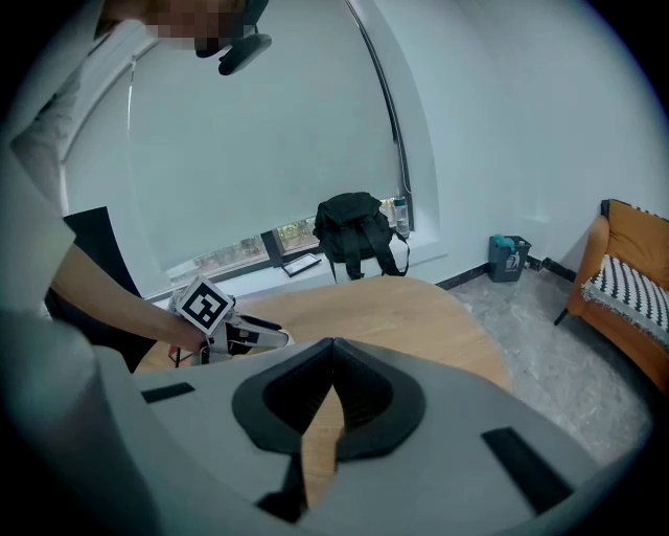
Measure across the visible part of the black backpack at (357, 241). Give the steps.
Physical size ≈ 33.2 cm
Edge pixels: (327, 256), (389, 226)
Apparent size = √((389 - 327)² + (256 - 226)²) = 69 px
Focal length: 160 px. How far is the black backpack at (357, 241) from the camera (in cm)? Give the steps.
Distance from the camera = focal length · physical size / apparent size = 160 · 33.2 / 69 = 77.0 cm
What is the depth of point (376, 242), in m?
0.70
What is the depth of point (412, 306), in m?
0.33
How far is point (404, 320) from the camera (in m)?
0.30
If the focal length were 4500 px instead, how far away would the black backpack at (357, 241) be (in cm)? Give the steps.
Distance from the camera = focal length · physical size / apparent size = 4500 · 33.2 / 69 = 2165.2 cm
